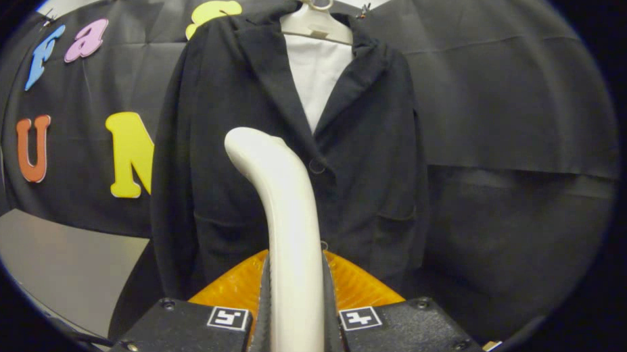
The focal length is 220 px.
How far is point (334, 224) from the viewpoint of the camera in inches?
10.94

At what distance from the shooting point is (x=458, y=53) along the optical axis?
390 mm

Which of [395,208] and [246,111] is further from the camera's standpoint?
[395,208]

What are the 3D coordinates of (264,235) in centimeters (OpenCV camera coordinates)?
(-6.0, 8.7, 26.1)

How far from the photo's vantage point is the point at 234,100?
238mm

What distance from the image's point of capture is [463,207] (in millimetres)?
463

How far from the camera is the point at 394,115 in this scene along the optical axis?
1.002ft

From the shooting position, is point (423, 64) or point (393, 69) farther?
point (423, 64)

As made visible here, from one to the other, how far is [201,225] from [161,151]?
0.129m

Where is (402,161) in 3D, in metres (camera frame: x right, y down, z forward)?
(0.137, -0.023, 0.313)

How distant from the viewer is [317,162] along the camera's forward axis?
26.3 centimetres

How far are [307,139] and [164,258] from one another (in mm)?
288

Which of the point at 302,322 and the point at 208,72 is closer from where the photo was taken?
the point at 302,322

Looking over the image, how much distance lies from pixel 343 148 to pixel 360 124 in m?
0.049

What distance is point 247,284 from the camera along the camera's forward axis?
0.300ft

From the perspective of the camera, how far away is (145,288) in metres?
0.249

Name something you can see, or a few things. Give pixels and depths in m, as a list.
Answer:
- garment steamer [284, 243]: 0.109 m

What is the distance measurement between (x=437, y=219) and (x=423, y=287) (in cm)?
27.8
